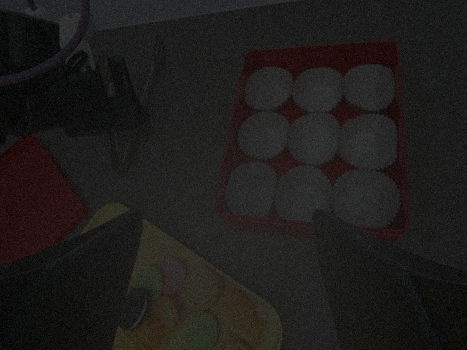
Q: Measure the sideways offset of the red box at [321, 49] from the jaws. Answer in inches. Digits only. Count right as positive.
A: 5
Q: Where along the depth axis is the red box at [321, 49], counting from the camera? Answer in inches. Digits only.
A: 16
